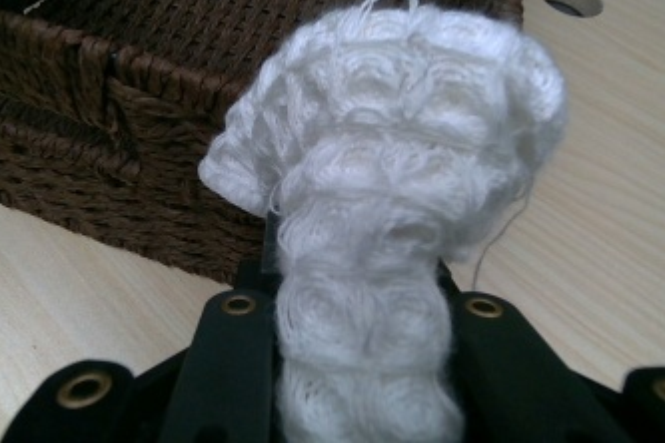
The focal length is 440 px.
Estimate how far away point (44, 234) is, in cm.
20.3
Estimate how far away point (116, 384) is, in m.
0.060
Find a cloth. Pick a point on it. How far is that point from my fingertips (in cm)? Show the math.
Where the fingertips would meet: pixel (327, 228), depth ≈ 11.2 cm
Cloth: pixel (378, 194), depth ≈ 6.7 cm
Ahead = object depth − fingertip depth = 6.7 − 11.2 = -4.5 cm
Right of the fingertips ≈ 0.4 cm
Down from the fingertips ≈ -0.8 cm
Total distance = √(ahead² + right² + down²) = √((-4.5)² + 0.4² + (-0.8)²) = 4.6 cm
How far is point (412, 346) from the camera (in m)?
0.063
